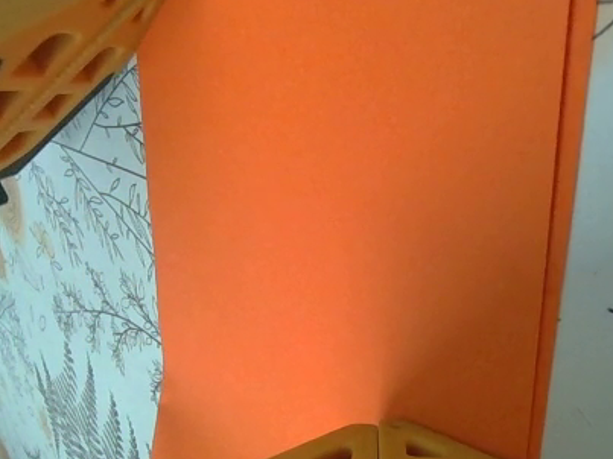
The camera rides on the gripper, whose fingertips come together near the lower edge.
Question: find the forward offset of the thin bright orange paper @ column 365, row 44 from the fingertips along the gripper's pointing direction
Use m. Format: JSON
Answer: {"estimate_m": 0.011}

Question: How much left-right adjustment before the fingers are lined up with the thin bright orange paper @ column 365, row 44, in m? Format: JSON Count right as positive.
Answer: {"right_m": -0.002}

